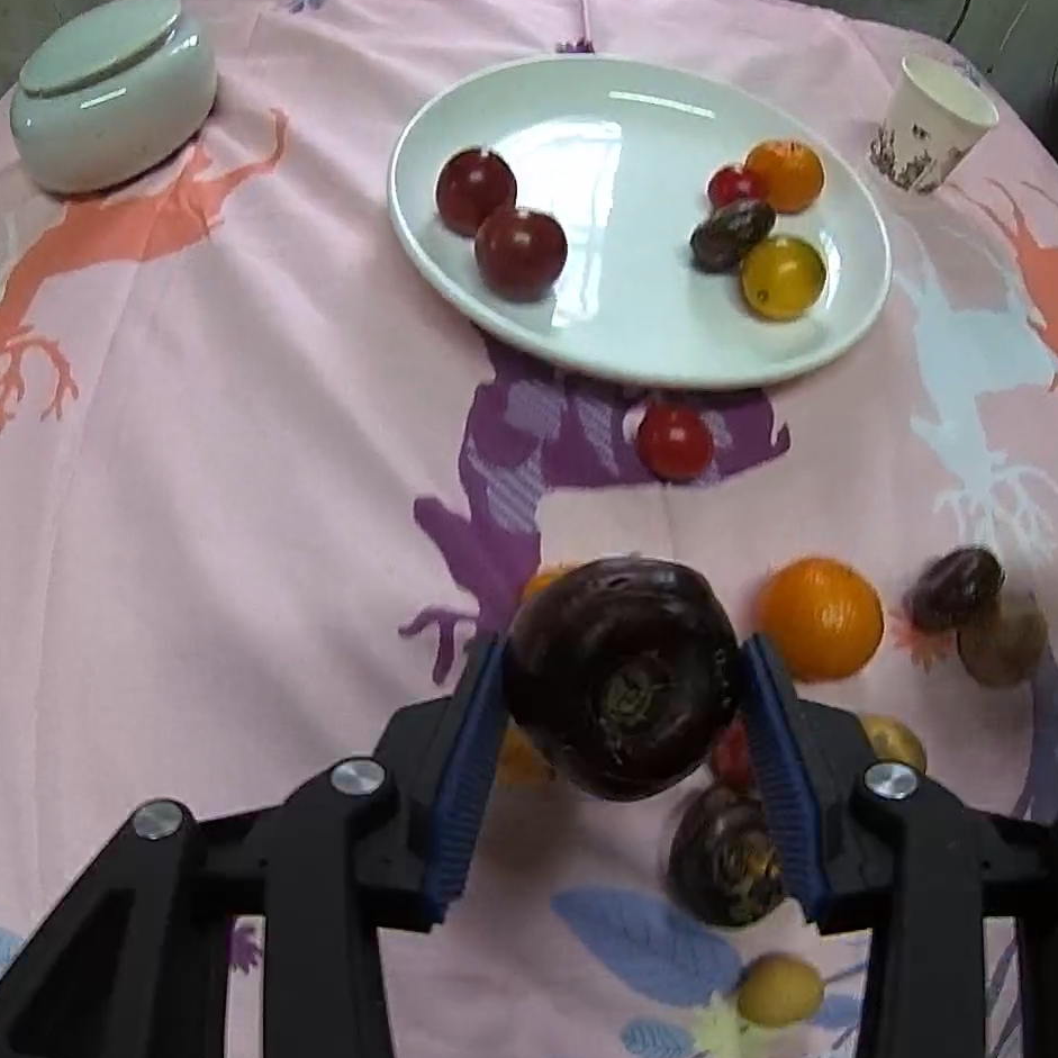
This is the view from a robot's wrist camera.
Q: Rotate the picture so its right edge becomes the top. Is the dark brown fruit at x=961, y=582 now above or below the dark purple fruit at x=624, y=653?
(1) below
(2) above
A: 2
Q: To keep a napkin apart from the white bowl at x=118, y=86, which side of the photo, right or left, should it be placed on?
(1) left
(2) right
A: 2
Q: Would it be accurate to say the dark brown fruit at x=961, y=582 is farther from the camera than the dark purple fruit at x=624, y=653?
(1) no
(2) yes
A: 2
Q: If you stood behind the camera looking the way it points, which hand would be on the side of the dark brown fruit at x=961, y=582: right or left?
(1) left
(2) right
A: 2
